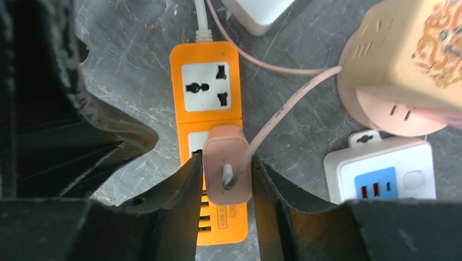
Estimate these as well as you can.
Working rightmost-first in the camera view, which should be grasped before the other, the white power strip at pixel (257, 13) or the white plug block at pixel (381, 169)?
(A) the white power strip
(B) the white plug block
B
Suppose the white power strip and the white plug block at pixel (381, 169) swapped spots. In the image, which side of the white plug block at pixel (381, 169) would the white power strip then be on: right or left?
(A) right
(B) left
A
